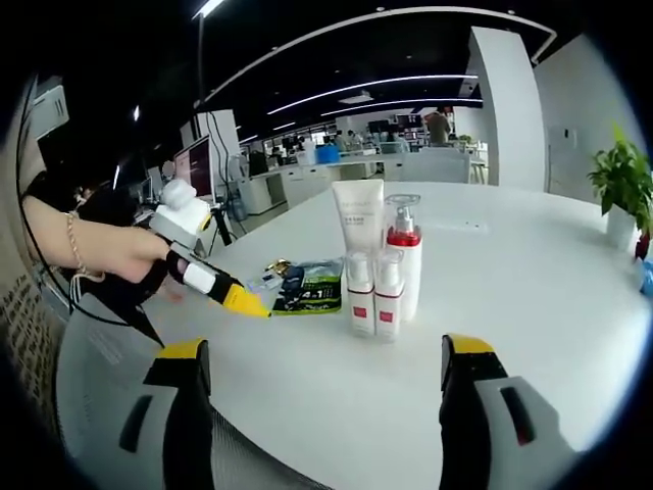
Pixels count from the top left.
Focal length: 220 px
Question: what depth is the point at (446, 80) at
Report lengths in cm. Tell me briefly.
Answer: In this image, the depth of the point at (446, 80) is roughly 319 centimeters.

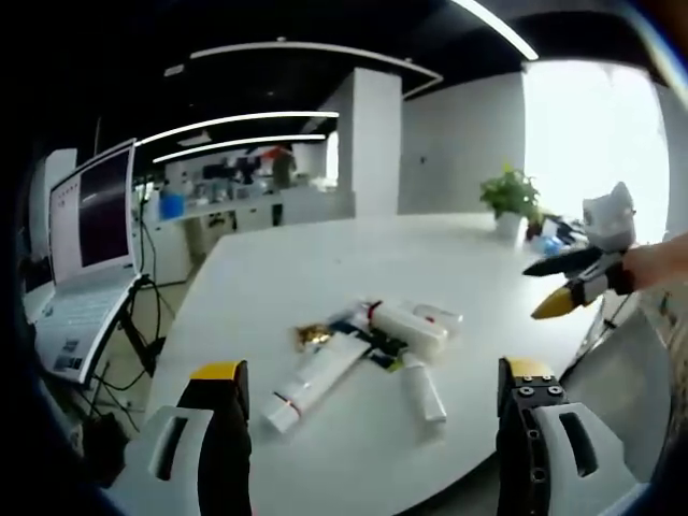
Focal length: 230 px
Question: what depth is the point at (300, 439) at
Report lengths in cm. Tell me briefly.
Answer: In this image, the depth of the point at (300, 439) is roughly 19 centimeters.

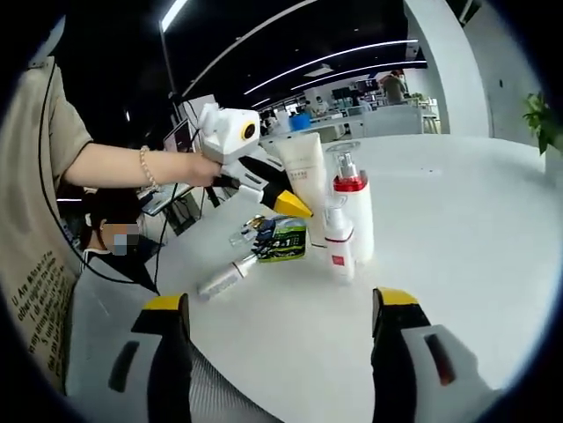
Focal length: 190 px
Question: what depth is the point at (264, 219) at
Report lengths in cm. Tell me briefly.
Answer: In this image, the depth of the point at (264, 219) is roughly 46 centimeters.

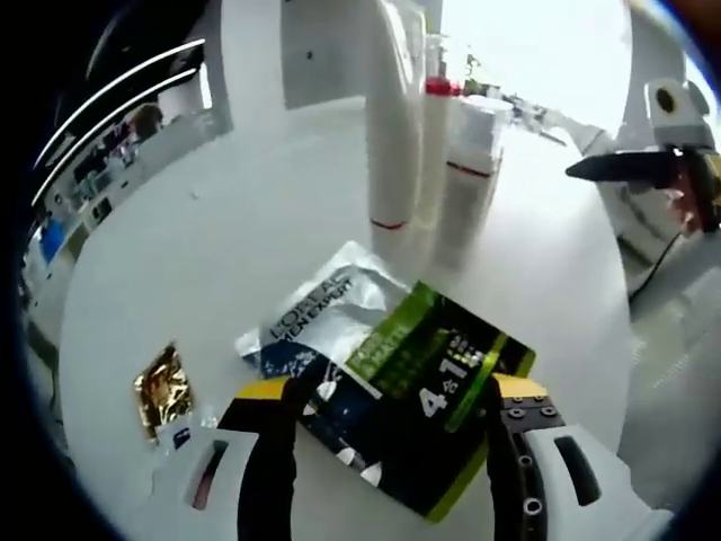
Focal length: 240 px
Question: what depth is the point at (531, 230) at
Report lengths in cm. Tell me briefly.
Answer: In this image, the depth of the point at (531, 230) is roughly 22 centimeters.

